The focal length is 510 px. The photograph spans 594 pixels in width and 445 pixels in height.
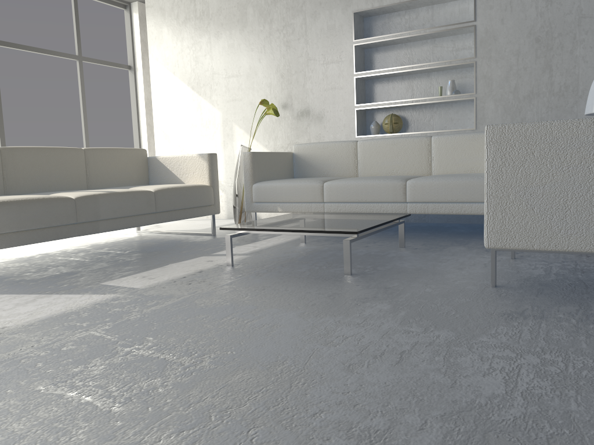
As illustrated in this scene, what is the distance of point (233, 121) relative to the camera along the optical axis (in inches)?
187

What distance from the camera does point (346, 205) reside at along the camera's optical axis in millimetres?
3383

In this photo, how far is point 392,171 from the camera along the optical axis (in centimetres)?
381

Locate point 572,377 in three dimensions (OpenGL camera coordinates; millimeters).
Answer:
(595, -335, -1110)

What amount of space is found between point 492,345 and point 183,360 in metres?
0.79

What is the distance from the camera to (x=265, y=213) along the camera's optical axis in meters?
4.69

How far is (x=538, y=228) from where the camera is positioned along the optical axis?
1749mm

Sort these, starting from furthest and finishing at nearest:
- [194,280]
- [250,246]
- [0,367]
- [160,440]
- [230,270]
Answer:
[250,246], [230,270], [194,280], [0,367], [160,440]

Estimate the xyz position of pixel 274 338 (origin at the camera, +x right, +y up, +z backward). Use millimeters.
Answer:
(-63, -324, -1441)

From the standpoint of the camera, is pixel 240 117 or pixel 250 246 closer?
pixel 250 246

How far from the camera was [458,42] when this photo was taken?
12.8 ft

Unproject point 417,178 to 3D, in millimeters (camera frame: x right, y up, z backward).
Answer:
(743, 273, -3160)

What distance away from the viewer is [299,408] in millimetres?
1016

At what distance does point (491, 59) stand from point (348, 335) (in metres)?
2.90

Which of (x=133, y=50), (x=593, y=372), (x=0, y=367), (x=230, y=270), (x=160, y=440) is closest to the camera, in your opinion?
(x=160, y=440)

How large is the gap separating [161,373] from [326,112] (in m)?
3.36

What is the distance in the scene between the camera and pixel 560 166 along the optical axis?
1695 millimetres

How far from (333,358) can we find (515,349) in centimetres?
46

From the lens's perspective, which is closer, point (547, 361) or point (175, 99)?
point (547, 361)

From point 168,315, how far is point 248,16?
354 cm

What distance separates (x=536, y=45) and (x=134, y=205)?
2829 mm

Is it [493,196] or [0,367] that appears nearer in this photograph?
[0,367]

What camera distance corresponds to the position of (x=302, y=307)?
173cm
